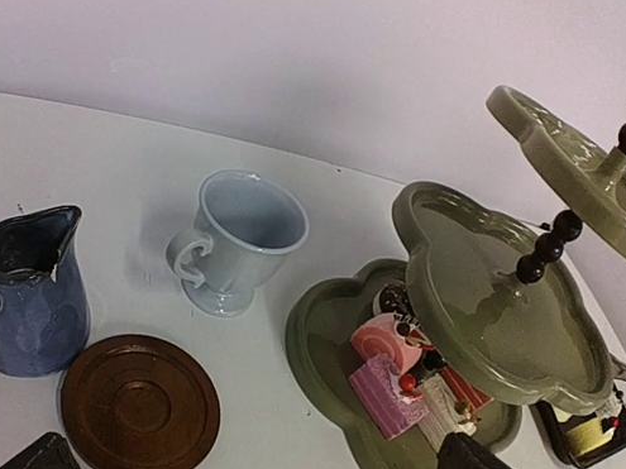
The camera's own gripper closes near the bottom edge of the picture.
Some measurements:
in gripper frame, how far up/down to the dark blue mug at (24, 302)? 3.8 cm down
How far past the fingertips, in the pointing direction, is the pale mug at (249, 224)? 26.9 cm
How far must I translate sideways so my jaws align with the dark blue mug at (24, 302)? 13.5 cm left
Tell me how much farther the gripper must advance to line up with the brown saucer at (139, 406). 13.4 cm
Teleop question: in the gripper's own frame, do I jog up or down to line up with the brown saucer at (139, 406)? down
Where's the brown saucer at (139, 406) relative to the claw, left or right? left
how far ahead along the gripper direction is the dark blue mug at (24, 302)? 12.3 cm
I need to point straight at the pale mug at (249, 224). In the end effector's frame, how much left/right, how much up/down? 0.8 cm left; 5.2 cm down
